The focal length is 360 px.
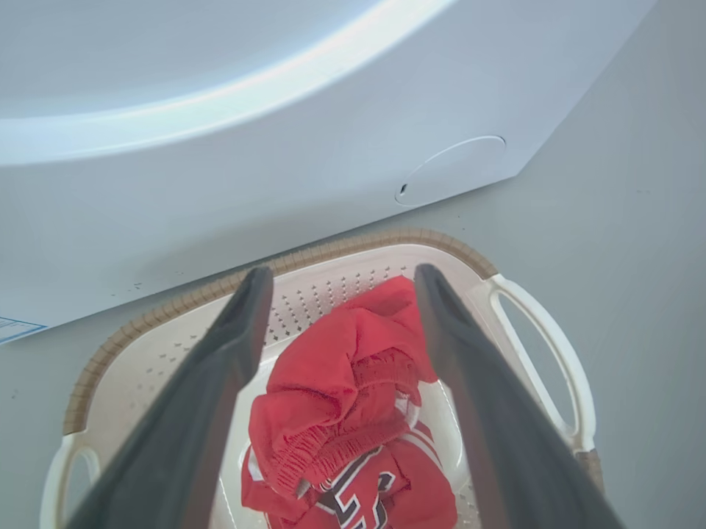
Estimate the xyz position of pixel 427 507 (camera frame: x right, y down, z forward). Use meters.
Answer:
(0.055, 0.178, 0.265)

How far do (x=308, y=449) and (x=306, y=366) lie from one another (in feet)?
0.19

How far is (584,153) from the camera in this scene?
1.537ft

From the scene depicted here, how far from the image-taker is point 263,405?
26.7 centimetres

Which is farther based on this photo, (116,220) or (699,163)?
(699,163)

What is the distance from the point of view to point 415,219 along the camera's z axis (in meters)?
0.43

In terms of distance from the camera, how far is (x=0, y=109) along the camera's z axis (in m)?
0.16

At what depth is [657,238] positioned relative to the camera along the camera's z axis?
426 mm

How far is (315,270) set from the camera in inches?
10.50

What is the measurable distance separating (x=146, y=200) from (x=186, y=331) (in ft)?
0.32

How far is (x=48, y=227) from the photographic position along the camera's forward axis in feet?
0.73

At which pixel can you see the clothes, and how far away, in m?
(332, 397), 0.266 m

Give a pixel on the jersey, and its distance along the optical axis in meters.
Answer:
(354,491), 0.242 meters

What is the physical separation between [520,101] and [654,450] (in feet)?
1.20

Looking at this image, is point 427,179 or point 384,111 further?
point 427,179

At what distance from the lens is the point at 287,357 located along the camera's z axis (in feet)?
0.97

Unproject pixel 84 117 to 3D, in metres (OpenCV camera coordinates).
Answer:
(-0.138, -0.076, 0.179)

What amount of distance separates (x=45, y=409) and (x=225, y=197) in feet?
1.03

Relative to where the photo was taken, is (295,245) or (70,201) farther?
(295,245)
